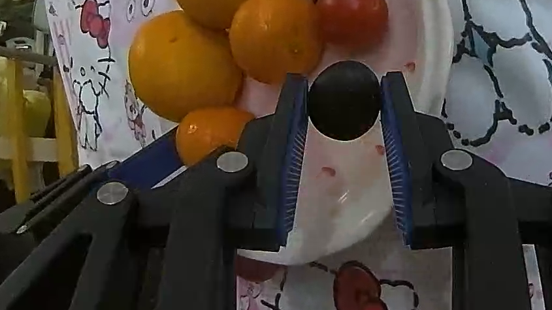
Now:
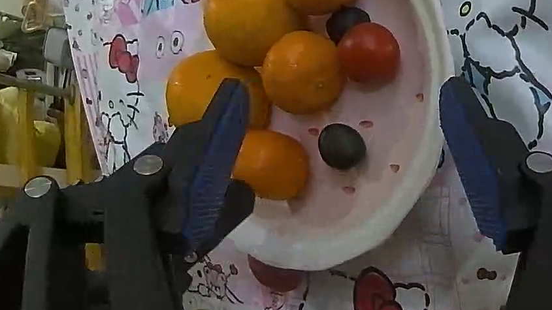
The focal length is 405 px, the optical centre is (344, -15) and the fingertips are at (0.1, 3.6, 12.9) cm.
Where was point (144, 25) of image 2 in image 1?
out of view
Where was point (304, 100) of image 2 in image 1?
[278, 67]
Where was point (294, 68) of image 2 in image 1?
[265, 29]
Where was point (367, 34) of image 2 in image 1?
out of view
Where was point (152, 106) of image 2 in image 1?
[123, 73]
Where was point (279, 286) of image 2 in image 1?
[255, 275]
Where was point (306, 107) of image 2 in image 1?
[280, 75]
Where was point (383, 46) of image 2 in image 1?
[369, 5]
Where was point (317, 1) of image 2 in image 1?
out of view
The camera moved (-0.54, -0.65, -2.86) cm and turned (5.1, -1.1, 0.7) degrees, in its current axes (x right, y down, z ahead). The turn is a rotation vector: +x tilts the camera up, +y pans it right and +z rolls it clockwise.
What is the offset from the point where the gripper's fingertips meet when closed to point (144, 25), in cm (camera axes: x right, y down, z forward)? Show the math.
In image 1: out of view, so can't triangulate
Depth ≈ 32.8 cm
Right of the camera ≈ -17.7 cm
Down from the camera ≈ 3.6 cm
From the fingertips = (right, down, depth) - fingertips = (-17.7, 3.6, 32.8) - (0.1, 3.6, 12.9) = (-17.8, 0.0, 19.9) cm
Would closing now pinch that exact spot? no
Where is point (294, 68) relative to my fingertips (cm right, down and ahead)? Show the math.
In image 1: (265, 29)
Lens distortion: small
Without the rotation = (265, 29) rotated by (-5.1, 1.1, -0.7) degrees = (273, 67)
Disparity in x = 273 - 294 = -21 px
Pixels from centre = 273 - 344 = -71 px
Depth = (focal length × move right - pixels from centre × move ahead) / disparity = (405 × (-0.54) - (-71) × (-2.86)) / (-21) = (-218.7 - 203.06) / (-21) = -421.76 / (-21) = 20.1 cm
Right of the camera = (x - centre x) × depth / focal length = (294 - 344) × 20.1 / 405 = -2.5 cm
Down from the camera = (y - centre y) × depth / focal length = (68 - (-15)) × 20.1 / 405 = 4.1 cm
From the fingertips = (right, down, depth) - fingertips = (-2.5, 4.1, 20.1) - (0.1, 3.6, 12.9) = (-2.6, 0.5, 7.2) cm
Would closing now pinch that exact spot? no
